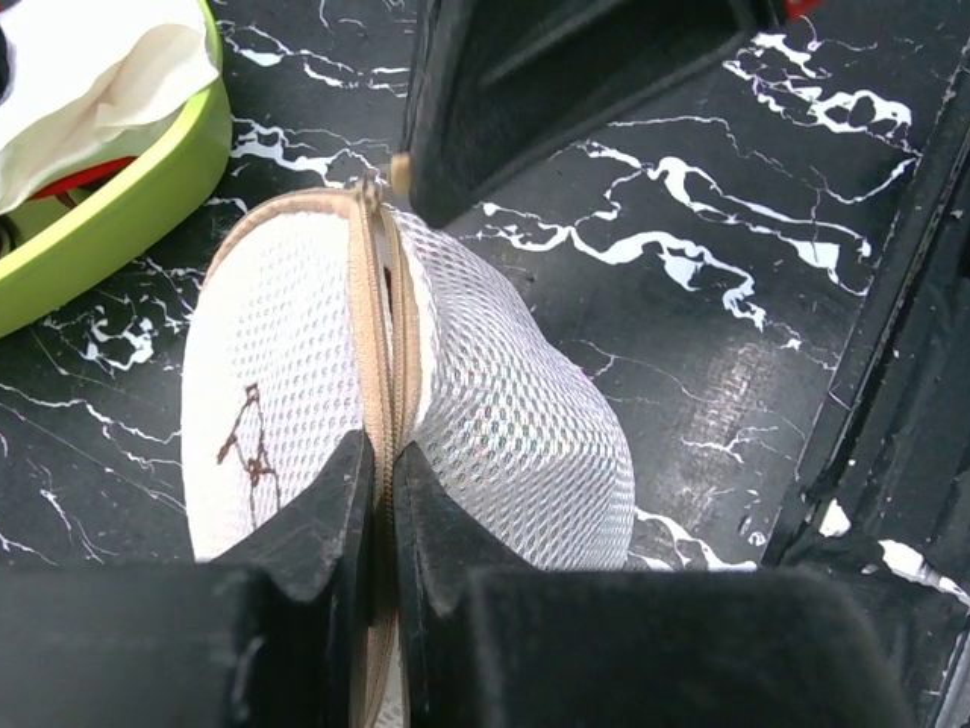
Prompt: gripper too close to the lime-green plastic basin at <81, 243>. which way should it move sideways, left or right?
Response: right

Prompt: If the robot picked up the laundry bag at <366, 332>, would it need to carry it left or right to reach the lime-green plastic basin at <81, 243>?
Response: left

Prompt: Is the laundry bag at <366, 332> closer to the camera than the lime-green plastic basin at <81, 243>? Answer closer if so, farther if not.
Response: closer

